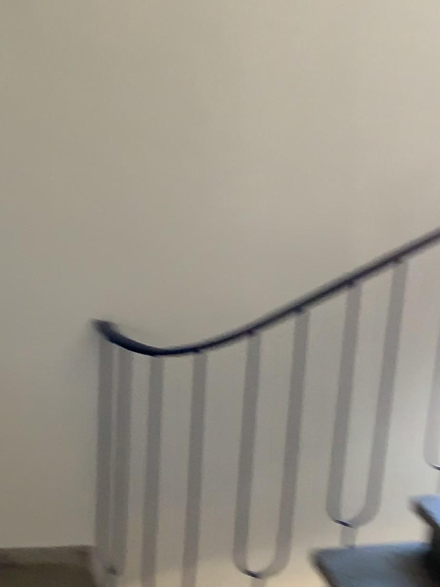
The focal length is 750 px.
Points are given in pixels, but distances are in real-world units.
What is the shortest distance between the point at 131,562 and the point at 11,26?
6.11 ft

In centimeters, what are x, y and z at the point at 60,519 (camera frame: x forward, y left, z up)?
(266, 56, -80)

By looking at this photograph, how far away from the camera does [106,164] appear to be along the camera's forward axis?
7.77 ft

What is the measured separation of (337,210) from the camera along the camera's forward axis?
8.26 feet

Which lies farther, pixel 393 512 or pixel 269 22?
pixel 393 512

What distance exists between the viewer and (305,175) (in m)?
2.47

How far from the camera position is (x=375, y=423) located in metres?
2.58

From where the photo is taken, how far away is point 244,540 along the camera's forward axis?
279 cm

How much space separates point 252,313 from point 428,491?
989mm

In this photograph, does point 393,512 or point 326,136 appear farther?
point 393,512

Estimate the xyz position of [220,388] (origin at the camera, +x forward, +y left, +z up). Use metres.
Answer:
(2.61, 0.00, -0.33)

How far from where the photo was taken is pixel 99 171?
237 cm

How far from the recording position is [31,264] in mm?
2412

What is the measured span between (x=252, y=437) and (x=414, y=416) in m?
0.61

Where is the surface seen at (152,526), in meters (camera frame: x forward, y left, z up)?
(2.72, 0.24, -0.84)

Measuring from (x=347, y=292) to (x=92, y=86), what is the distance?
3.53 ft

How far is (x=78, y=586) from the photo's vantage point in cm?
253

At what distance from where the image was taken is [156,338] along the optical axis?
8.32 feet

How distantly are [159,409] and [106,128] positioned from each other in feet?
3.15

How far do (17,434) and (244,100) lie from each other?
1.34 meters
